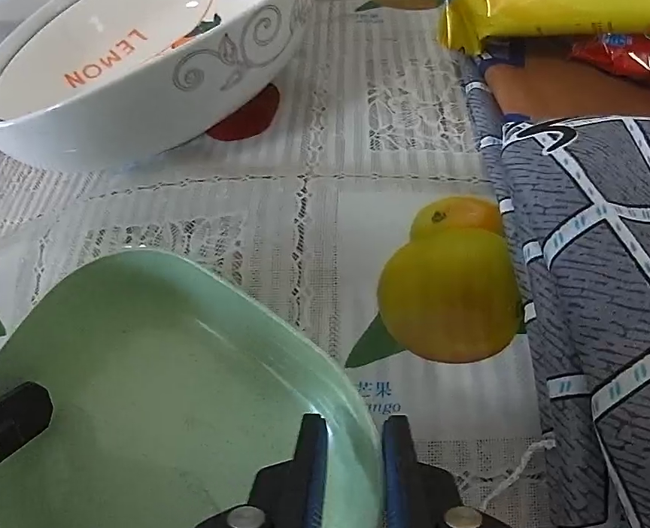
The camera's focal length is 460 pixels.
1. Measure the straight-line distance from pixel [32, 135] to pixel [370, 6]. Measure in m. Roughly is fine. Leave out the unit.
0.23
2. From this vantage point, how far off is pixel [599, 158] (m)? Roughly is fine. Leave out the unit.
0.12
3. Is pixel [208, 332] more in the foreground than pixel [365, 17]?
Yes
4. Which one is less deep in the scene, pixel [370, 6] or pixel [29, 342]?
pixel [29, 342]
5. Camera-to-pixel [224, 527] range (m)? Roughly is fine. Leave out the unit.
0.07
